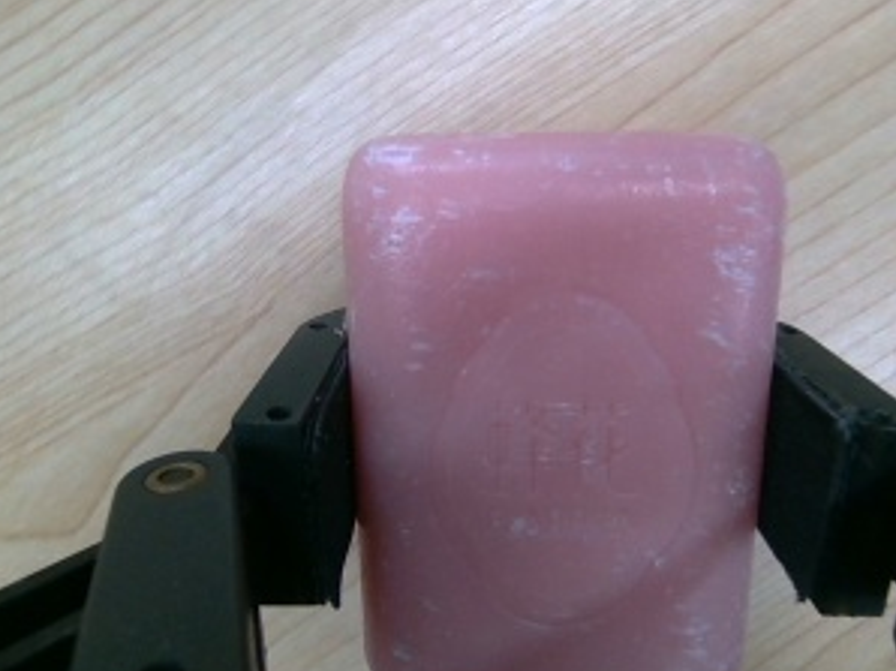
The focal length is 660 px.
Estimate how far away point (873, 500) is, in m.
0.07
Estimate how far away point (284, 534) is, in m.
0.07
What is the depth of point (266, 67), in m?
0.11
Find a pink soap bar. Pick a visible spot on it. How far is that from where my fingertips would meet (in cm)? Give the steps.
Where the fingertips would meet: pixel (534, 392), depth ≈ 11.4 cm
Pink soap bar: pixel (563, 257), depth ≈ 7.3 cm
Ahead = object depth - fingertip depth = 7.3 - 11.4 = -4.1 cm
Right of the fingertips ≈ 0.0 cm
Down from the fingertips ≈ -1.8 cm
Distance = √(ahead² + right² + down²) = √((-4.1)² + 0.0² + (-1.8)²) = 4.5 cm
